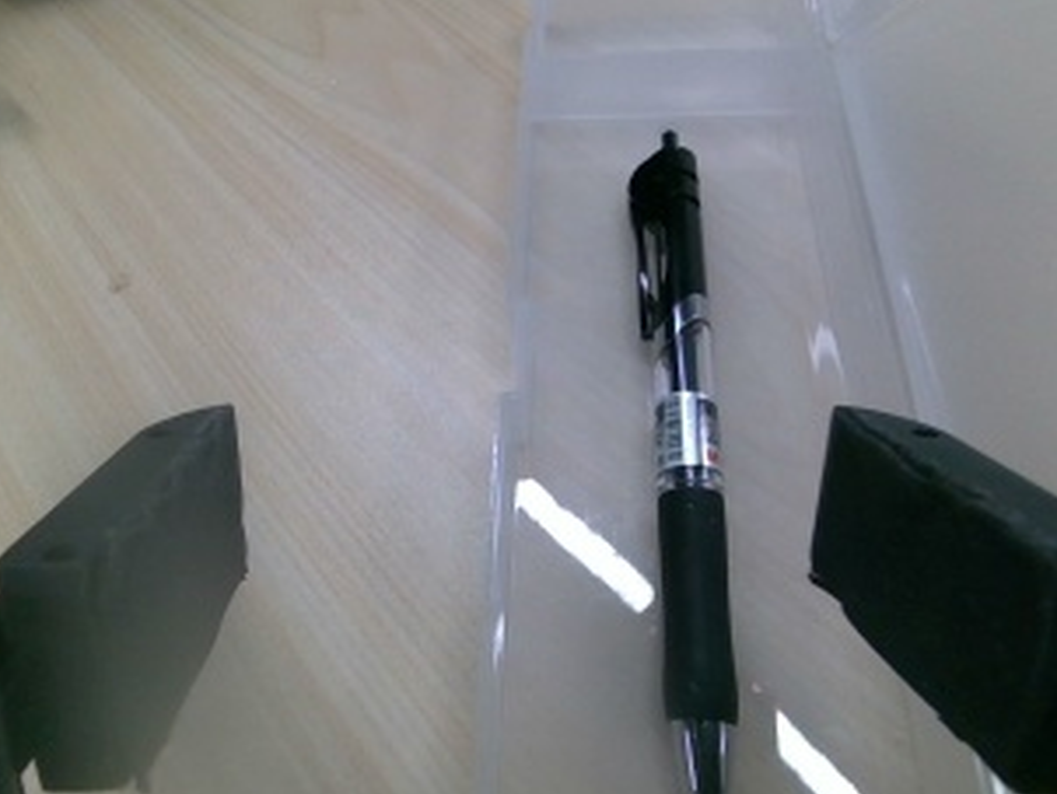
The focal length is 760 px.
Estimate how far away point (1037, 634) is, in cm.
6.3
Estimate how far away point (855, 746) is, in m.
0.123
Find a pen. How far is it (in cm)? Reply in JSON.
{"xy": [701, 704], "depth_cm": 11.8}
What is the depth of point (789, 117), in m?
0.194
